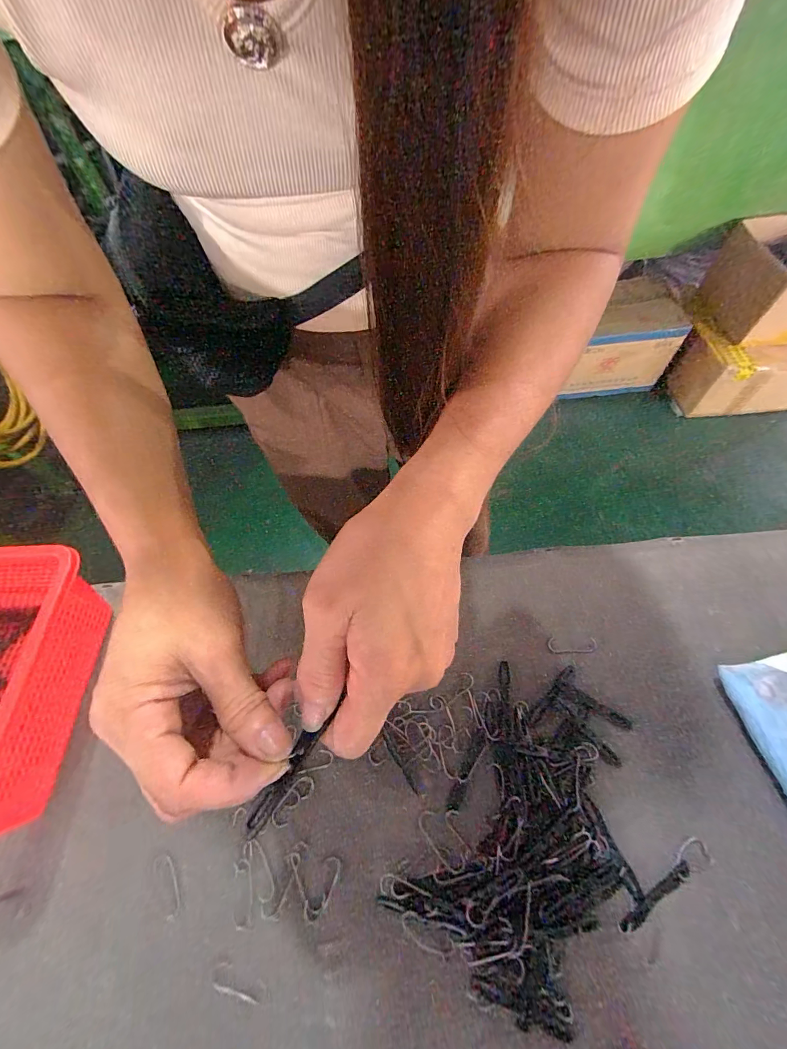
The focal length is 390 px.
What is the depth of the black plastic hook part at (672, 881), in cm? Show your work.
Edge pixels: (619, 924), (705, 845)
Actual size ≈ 8.7 cm
Apparent size = sqrt((705 - 619)^2 + (924 - 845)^2) = 117 px
Depth = focal length * actual size / apparent size = 390 * 8.7 / 117 = 29.0 cm
